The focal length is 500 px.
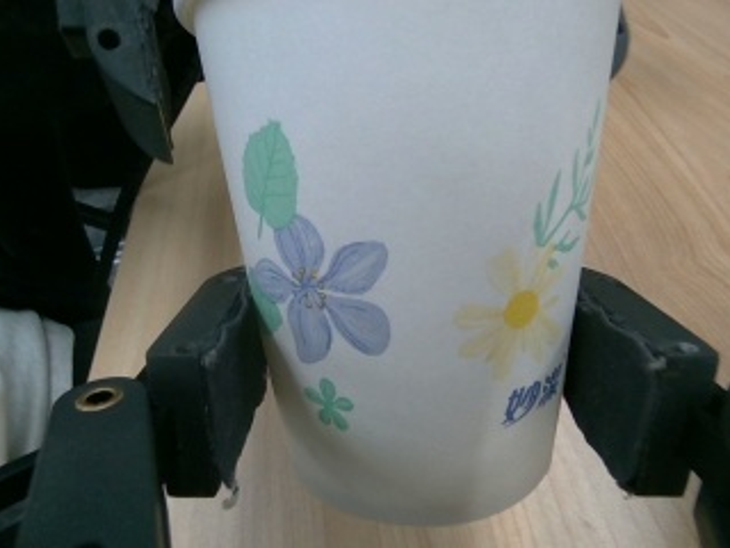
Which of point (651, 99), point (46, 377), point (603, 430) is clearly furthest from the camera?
point (651, 99)

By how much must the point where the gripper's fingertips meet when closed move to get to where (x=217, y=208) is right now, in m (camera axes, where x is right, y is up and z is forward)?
(-0.106, 0.049, 0.215)

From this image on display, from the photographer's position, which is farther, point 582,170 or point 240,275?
point 240,275

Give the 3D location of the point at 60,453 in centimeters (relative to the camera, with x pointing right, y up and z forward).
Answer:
(-3.5, -2.1, 5.8)

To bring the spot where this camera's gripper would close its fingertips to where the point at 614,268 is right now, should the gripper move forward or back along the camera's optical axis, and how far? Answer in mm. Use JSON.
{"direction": "forward", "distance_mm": 124}

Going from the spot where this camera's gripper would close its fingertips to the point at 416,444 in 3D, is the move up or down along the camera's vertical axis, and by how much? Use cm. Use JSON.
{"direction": "down", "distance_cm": 2.0}

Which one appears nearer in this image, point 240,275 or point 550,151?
point 550,151

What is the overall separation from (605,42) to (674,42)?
0.38 meters

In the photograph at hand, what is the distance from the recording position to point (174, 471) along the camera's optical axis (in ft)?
0.23

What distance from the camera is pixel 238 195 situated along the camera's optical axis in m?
0.07

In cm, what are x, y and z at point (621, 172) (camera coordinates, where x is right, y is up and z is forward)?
(14.4, 5.7, 27.7)

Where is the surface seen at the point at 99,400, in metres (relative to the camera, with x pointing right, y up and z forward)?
(-0.037, -0.018, 0.069)

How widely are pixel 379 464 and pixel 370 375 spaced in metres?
0.02

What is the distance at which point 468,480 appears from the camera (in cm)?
8.2

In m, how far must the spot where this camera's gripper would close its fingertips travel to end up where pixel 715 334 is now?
0.17

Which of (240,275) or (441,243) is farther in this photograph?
(240,275)

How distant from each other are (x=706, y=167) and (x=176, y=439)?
0.30 m

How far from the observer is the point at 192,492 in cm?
7.2

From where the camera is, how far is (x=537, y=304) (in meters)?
0.07

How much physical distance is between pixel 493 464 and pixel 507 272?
0.04 meters

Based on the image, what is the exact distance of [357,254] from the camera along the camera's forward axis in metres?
0.07

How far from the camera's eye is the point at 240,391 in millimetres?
79

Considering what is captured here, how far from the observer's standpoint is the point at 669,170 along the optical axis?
0.889 feet

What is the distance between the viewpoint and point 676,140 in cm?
28.6

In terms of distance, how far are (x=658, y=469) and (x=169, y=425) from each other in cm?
7.0

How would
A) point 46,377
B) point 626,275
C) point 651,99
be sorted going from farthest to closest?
point 651,99 → point 46,377 → point 626,275
